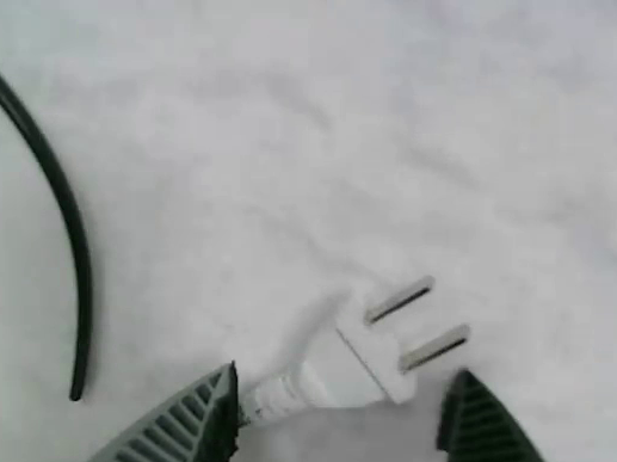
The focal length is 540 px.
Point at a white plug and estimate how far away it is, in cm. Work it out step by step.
Pixel: (350, 369)
Edge pixels: (320, 329), (383, 399)
Apparent size = √((383 - 320)² + (399 - 329)²) = 94 px
True size ≈ 2.1 cm
Depth = focal length × true size / apparent size = 540 × 2.1 / 94 = 12.1 cm
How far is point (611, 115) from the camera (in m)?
0.103
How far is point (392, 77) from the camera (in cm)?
10.9
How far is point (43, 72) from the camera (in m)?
0.125
